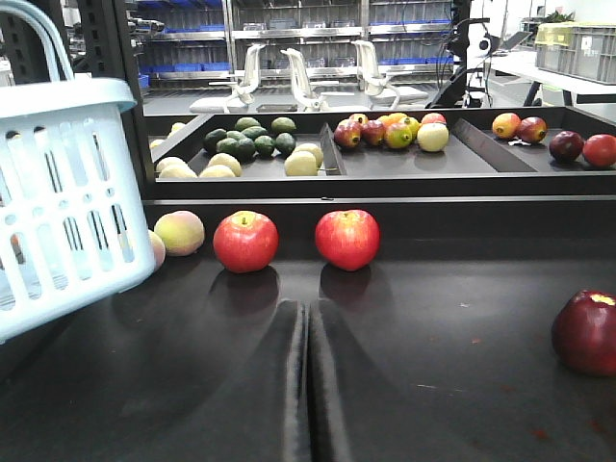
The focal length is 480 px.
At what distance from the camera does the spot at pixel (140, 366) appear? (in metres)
0.542m
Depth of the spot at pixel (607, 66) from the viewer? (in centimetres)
192.2cm
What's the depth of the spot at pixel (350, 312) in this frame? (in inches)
24.7in
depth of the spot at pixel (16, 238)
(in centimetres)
35.9cm
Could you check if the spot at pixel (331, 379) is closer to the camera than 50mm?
no
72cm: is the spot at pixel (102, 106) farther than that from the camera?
no
